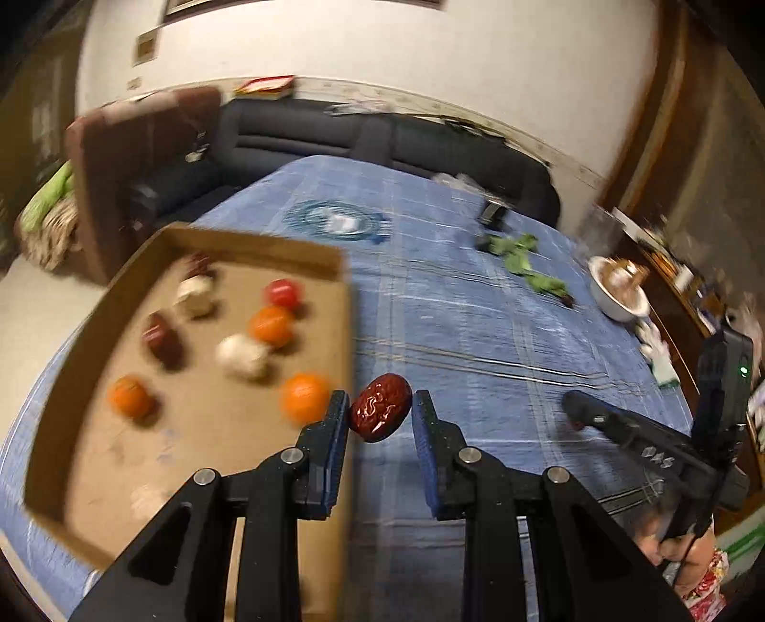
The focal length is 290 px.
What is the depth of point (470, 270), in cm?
39.2
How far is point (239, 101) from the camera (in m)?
1.099
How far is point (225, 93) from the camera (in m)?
1.163
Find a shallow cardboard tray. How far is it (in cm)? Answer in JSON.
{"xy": [268, 238], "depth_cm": 26.6}
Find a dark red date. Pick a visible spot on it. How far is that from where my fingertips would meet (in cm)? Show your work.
Where the fingertips would meet: at (380, 398), depth: about 13.1 cm
Dark red date: at (381, 412), depth: about 10.9 cm
Ahead = object depth - fingertip depth = 10.9 - 13.1 = -2.2 cm
Right of the fingertips: about 0.0 cm
Down from the fingertips: about 0.0 cm
Distance = sqrt(ahead^2 + right^2 + down^2) = sqrt((-2.2)^2 + 0.0^2 + 0.0^2) = 2.2 cm
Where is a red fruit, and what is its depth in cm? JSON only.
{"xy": [282, 293], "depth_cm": 23.6}
